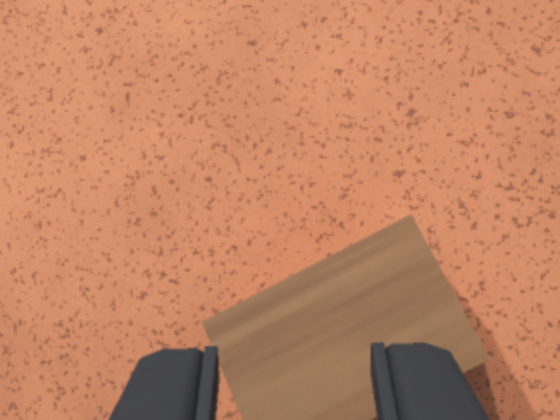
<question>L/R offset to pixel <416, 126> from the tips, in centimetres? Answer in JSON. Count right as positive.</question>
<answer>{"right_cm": 3.0}</answer>
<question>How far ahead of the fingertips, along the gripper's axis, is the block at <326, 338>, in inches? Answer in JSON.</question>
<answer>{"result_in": 2.1}</answer>
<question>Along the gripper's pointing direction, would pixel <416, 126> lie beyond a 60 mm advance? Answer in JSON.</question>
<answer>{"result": true}</answer>
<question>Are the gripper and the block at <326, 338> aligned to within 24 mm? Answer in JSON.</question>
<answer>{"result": false}</answer>
